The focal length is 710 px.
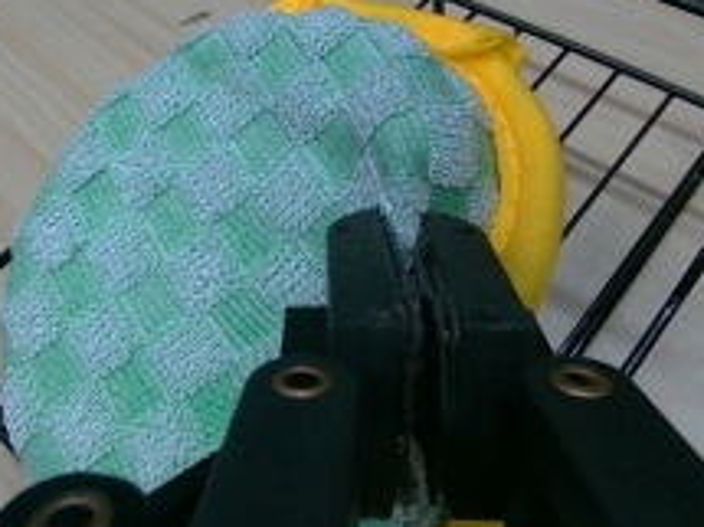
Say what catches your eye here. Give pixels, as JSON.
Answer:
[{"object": "black wire rack", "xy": [692, 103]}]

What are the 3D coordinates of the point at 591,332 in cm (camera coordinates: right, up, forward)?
(7.0, -2.0, 21.2)

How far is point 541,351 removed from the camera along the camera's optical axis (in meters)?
0.079

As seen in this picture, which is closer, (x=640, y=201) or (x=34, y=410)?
(x=34, y=410)

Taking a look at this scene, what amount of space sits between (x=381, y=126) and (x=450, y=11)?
7.71 inches

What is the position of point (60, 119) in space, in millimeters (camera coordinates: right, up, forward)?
(-122, 61, 293)

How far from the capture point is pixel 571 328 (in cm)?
21.6

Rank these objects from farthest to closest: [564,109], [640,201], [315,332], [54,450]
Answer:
1. [564,109]
2. [640,201]
3. [54,450]
4. [315,332]

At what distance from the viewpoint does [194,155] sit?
128 millimetres

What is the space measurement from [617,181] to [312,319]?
0.579 ft

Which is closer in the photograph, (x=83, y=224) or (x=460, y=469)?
(x=460, y=469)

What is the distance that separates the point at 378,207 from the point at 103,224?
53 mm

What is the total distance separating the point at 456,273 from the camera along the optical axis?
88 mm

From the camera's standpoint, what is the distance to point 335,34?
0.128m

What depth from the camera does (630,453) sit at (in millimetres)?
62

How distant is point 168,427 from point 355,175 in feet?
0.159

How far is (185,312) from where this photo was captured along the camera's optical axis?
0.115 m

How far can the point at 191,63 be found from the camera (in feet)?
0.456
